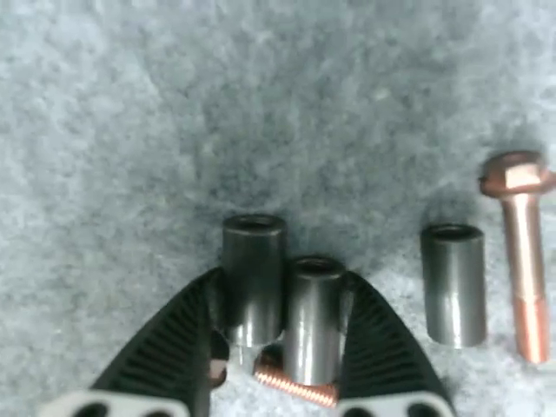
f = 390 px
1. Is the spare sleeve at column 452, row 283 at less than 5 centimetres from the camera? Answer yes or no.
no
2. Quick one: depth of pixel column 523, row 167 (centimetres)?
12.1
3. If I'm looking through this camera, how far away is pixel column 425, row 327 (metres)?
0.149
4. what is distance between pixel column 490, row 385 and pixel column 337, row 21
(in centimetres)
14.7
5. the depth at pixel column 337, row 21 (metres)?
0.120
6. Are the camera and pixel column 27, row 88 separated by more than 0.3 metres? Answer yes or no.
no
